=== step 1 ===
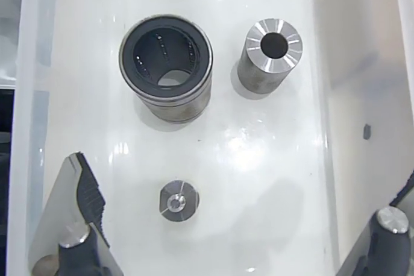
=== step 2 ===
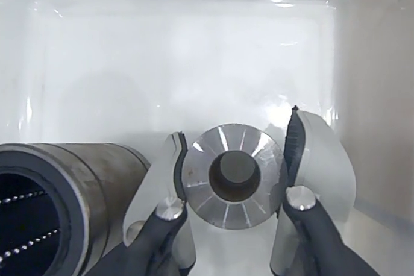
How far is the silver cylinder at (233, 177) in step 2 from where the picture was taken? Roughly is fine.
Roughly 107 mm from the viewpoint.
